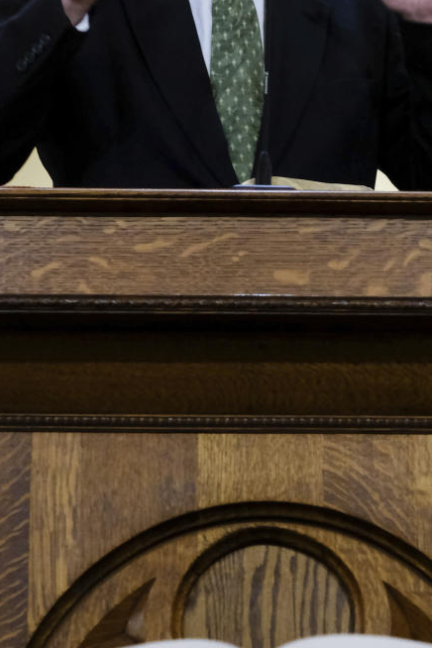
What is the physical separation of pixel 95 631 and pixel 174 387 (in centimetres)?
19

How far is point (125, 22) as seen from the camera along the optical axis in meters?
1.92

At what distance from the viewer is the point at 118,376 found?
135 centimetres

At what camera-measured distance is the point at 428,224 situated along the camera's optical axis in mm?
1479

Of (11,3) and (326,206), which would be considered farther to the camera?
(11,3)

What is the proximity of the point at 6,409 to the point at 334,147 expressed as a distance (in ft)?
2.24

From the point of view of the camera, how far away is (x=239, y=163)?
185cm

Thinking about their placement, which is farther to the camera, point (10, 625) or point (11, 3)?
point (11, 3)

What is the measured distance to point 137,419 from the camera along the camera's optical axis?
135cm

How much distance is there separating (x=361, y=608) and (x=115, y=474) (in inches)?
8.2

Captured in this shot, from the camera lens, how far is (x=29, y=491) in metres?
1.33

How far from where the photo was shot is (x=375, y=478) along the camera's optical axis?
1.33m

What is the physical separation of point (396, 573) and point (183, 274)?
31 centimetres

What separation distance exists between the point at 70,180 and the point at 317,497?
0.66m

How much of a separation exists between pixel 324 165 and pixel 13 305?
2.16 ft

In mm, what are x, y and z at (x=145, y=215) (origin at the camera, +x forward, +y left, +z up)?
(1479, 58, 89)

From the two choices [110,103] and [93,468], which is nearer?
[93,468]

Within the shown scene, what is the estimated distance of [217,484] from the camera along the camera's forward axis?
4.37ft

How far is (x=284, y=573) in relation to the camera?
132 centimetres

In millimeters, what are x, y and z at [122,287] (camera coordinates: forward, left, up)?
(1462, 76, 29)

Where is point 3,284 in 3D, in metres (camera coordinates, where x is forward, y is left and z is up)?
(1.47, 0.17, 0.03)
